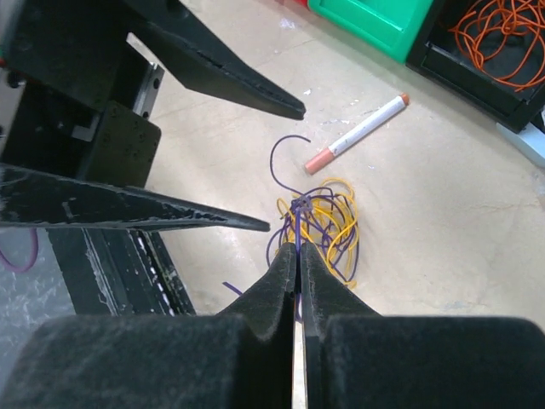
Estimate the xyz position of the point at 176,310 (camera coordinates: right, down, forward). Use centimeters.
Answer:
(-10.3, 11.5, 40.7)

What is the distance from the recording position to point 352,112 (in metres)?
0.380

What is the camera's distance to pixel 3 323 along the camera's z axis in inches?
18.49

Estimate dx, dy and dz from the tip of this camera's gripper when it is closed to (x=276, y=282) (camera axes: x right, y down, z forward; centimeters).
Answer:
(-1.0, 0.3, -5.1)

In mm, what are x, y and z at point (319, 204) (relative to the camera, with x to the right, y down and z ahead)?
(49, 1, 374)

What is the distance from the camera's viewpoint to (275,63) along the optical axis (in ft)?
1.368

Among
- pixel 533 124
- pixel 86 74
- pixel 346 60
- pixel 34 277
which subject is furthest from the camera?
pixel 34 277

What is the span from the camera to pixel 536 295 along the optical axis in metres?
0.302

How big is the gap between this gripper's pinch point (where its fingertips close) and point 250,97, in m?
0.087

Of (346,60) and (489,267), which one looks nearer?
(489,267)

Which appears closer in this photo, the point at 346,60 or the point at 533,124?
the point at 533,124

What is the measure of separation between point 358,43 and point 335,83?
49mm

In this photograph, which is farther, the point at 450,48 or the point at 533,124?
the point at 450,48

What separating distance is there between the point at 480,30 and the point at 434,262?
0.220m

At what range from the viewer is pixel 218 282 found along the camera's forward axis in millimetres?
401

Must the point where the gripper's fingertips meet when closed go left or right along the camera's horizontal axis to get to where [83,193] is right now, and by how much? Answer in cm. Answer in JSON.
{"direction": "left", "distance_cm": 8.4}

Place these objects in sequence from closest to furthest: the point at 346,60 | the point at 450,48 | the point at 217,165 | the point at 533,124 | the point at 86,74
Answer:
the point at 86,74 → the point at 533,124 → the point at 450,48 → the point at 346,60 → the point at 217,165

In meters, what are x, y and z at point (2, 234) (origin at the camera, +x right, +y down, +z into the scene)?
(-0.345, 0.039, 0.497)

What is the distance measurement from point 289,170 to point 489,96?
0.651ft

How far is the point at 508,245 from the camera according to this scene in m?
0.314

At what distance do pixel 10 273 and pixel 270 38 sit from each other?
1.404 ft

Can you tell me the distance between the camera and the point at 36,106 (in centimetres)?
15.3

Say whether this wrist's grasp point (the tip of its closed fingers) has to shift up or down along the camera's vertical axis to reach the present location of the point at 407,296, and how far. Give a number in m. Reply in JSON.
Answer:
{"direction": "down", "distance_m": 0.069}

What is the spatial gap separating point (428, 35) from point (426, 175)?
0.410ft

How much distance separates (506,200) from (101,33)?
0.334 m

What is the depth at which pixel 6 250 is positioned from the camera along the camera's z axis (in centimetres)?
49.1

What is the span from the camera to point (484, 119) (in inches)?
13.26
